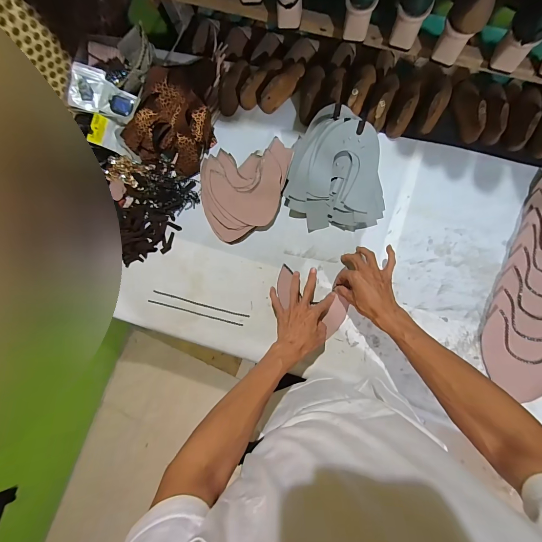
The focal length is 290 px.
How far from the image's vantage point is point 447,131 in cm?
63.1

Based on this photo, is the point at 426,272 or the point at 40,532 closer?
the point at 426,272

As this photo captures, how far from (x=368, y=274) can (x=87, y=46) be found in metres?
0.865

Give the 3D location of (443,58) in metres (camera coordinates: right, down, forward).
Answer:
(0.320, -0.394, 0.533)

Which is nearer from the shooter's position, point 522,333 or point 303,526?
point 303,526

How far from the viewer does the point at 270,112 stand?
69.1 centimetres

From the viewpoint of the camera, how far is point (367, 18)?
0.529 m

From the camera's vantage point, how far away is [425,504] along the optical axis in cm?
22.5

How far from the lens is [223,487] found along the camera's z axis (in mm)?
346

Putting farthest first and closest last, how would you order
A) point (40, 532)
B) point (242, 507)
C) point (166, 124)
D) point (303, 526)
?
point (40, 532) > point (166, 124) > point (242, 507) > point (303, 526)

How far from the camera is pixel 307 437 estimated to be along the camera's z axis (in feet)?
1.161

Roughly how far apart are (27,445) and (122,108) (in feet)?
4.492

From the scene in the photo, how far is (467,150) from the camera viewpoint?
0.626 m

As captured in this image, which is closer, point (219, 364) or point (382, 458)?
point (382, 458)

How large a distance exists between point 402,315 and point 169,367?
1.353 meters

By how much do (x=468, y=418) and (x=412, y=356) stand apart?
4.00 inches

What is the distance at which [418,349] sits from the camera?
0.434m

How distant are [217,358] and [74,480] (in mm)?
878

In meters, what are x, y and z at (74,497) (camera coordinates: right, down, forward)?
(-0.909, 1.049, 1.334)

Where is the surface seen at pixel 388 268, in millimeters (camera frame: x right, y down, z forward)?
(226, -5, 552)

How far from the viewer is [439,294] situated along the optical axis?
61.1cm

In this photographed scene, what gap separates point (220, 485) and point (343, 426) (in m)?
0.165

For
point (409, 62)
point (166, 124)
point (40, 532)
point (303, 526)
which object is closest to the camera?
point (303, 526)
